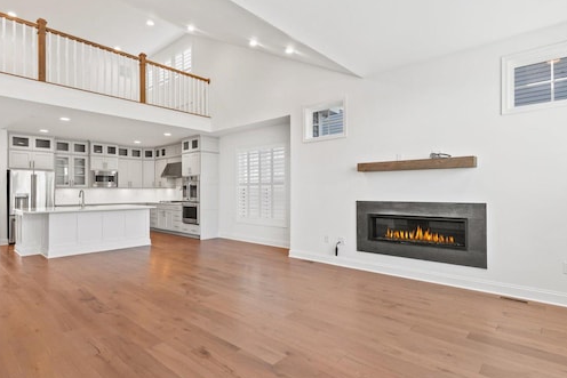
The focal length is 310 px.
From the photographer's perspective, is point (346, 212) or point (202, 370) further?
point (346, 212)

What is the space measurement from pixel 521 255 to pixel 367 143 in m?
2.33

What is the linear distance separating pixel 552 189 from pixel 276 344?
342cm

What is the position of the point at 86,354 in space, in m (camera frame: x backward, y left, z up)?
(-2.21, 1.45, -1.21)

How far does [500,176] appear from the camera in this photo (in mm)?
3861

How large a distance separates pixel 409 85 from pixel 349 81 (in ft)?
3.19

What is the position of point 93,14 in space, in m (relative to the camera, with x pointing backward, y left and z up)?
(-6.88, 4.51, 4.14)

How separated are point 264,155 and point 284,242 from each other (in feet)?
6.45

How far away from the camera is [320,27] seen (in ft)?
11.7

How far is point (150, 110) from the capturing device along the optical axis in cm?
587

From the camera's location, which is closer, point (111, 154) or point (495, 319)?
point (495, 319)

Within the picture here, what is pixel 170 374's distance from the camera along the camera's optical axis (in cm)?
202

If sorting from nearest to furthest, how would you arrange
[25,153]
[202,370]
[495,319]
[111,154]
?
[202,370]
[495,319]
[25,153]
[111,154]

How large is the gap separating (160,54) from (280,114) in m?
6.60

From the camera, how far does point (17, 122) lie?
18.9ft

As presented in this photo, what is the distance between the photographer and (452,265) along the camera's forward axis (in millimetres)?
4185

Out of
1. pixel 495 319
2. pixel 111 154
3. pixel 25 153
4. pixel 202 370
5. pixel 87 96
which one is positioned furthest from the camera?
pixel 111 154

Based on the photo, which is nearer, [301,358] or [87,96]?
[301,358]

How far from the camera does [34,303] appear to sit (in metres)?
3.15

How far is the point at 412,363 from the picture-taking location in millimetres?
2280

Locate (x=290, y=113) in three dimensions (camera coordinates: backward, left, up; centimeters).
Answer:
(-587, -12, 145)

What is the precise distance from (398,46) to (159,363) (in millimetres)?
4210

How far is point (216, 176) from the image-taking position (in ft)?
25.9
